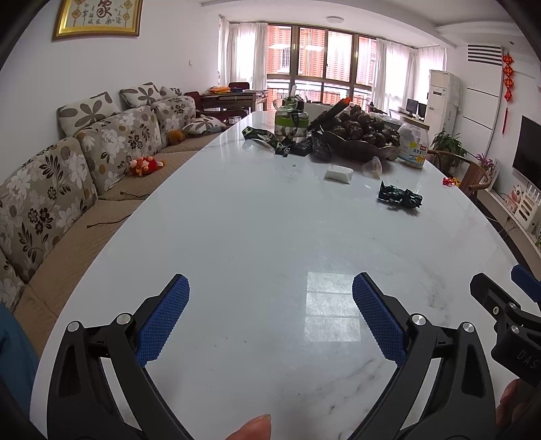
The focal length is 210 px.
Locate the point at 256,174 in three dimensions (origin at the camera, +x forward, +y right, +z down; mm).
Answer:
(404, -27, -95)

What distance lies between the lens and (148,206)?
0.303 m

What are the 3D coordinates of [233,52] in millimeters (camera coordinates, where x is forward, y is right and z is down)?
(2943, -692, -3205)

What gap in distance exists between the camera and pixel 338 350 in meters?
0.144

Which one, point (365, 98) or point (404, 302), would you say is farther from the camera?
point (365, 98)

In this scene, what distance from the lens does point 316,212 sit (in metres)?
0.306

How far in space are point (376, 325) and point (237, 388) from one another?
0.367 ft

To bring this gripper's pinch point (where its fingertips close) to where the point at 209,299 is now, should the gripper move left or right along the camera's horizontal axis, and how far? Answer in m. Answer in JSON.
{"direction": "left", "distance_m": 0.057}

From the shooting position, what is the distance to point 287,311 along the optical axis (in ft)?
0.579

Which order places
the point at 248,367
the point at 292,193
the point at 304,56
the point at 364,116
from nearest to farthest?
the point at 248,367 → the point at 292,193 → the point at 364,116 → the point at 304,56

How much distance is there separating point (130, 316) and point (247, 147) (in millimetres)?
537

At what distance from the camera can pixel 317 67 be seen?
3.286 metres

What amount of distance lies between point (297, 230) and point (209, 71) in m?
3.426

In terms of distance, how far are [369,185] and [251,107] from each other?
2.743m

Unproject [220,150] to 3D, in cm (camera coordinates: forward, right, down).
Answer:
(51.8, -13.0, -18.9)

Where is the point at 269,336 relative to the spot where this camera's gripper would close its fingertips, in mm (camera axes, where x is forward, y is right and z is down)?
(26, 0, 60)

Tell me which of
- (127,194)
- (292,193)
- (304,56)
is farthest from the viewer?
(304,56)

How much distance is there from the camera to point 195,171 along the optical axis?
0.412 metres

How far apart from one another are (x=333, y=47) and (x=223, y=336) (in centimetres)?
477.4

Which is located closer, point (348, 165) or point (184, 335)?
point (184, 335)

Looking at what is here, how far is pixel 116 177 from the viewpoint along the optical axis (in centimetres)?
111.4

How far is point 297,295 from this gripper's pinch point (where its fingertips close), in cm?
7.4

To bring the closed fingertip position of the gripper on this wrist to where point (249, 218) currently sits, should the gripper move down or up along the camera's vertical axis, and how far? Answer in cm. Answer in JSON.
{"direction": "up", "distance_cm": 4.0}

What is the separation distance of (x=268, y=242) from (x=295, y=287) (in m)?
0.070

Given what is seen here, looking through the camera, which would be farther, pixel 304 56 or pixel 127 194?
pixel 304 56

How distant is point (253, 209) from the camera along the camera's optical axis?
1.004 ft

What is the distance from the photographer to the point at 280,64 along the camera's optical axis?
330.0cm
